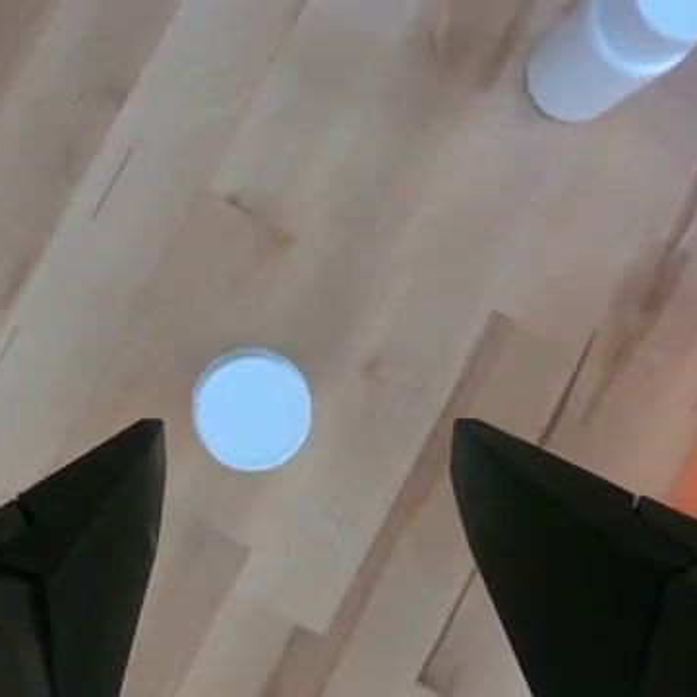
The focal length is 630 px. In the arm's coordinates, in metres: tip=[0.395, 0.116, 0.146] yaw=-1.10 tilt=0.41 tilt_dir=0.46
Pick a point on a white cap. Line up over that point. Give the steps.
White cap: pixel (252, 393)
Going straight down, the gripper lands at: (295, 420)
Offset right in the image ≈ -0.014 m
Offset up in the image ≈ 0.008 m
Image right, in the arm's axes = (cos(yaw), sin(yaw)) = (cos(-1.10), sin(-1.10)) = (0.454, -0.891)
Image up, in the arm's axes = (-sin(yaw), cos(yaw)) = (0.891, 0.454)
Move = offset right × image right + offset up × image up = -0.014 × (0.454, -0.891) + 0.008 × (0.891, 0.454) = (0.001, 0.016) m
Goal = tip + move = (0.395, 0.116) + (0.001, 0.016) = (0.396, 0.132) m
Length of the move = √(0.001² + 0.016²) = 0.016 m
Lined up already (within 0.02 m)? 0.016 < 0.02, so yes
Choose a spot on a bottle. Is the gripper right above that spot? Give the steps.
Bottle: pixel (622, 39)
Going straight down, the gripper lands at: (295, 420)
Offset right in the image ≈ 0.112 m
Offset up in the image ≈ 0.127 m
Image right, in the arm's axes = (cos(yaw), sin(yaw)) = (cos(-1.10), sin(-1.10)) = (0.454, -0.891)
Image up, in the arm's axes = (-sin(yaw), cos(yaw)) = (0.891, 0.454)
Move = offset right × image right + offset up × image up = 0.112 × (0.454, -0.891) + 0.127 × (0.891, 0.454) = (0.164, -0.042) m
Goal = tip + move = (0.395, 0.116) + (0.164, -0.042) = (0.559, 0.074) m
Length of the move = √(0.164² + (-0.042)²) = 0.169 m
Lined up (within 0.02 m)? 0.169 ≥ 0.02, so no
